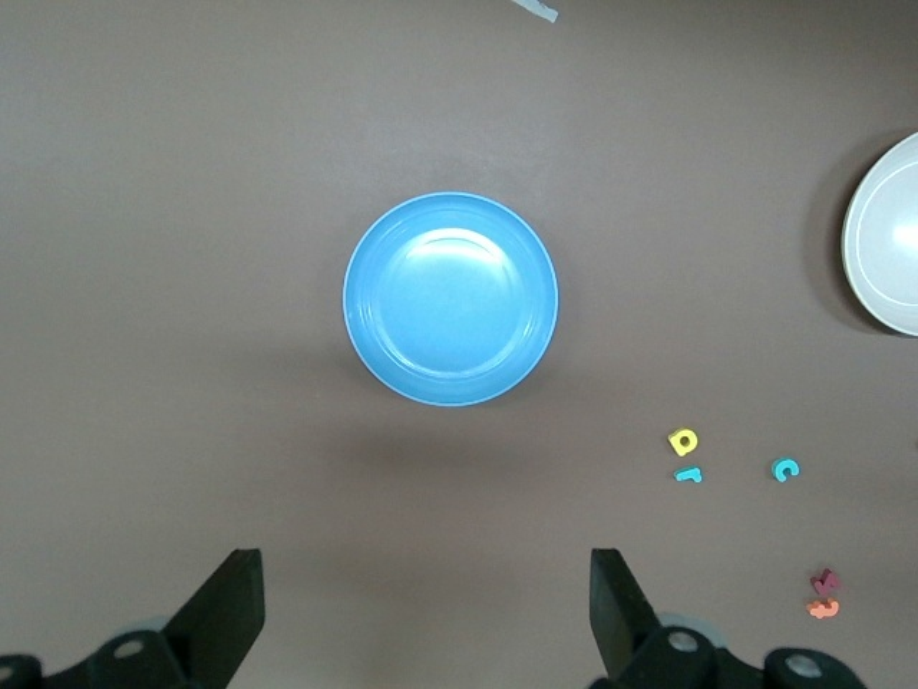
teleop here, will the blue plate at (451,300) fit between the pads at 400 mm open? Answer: Yes
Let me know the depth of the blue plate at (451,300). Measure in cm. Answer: 53.0
